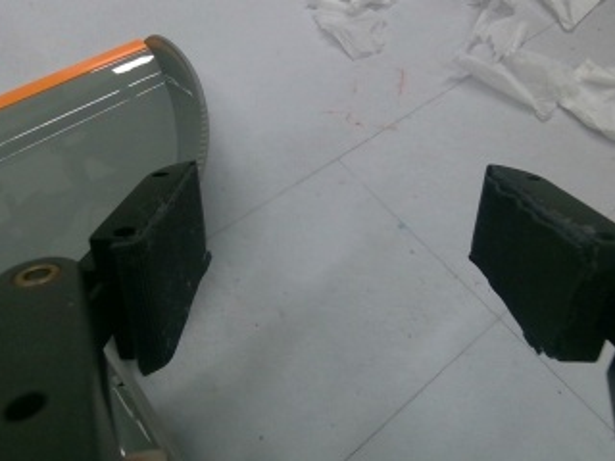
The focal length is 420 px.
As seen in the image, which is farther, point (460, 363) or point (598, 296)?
point (460, 363)

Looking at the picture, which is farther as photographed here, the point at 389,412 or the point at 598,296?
the point at 389,412

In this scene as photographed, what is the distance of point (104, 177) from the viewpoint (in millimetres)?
181

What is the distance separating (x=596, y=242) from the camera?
0.07 metres

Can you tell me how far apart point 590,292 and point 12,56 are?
27.3 centimetres

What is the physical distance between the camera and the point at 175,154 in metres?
0.19

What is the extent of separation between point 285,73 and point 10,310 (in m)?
0.18

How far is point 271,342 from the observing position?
5.80 inches

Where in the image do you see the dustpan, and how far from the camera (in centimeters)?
(31,145), 19.0 centimeters

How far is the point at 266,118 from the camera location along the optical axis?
0.20 metres

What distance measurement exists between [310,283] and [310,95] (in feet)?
0.33

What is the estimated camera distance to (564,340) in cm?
7.8

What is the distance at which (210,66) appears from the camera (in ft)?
0.71

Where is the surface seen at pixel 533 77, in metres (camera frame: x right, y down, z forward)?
(0.113, -0.076, 0.205)

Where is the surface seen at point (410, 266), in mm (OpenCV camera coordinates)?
(40, 14, 162)

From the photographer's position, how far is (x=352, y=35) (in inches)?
8.99

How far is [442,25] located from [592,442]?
21.0 cm

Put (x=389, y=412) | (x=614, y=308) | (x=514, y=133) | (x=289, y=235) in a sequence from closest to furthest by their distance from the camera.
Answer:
1. (x=614, y=308)
2. (x=389, y=412)
3. (x=289, y=235)
4. (x=514, y=133)
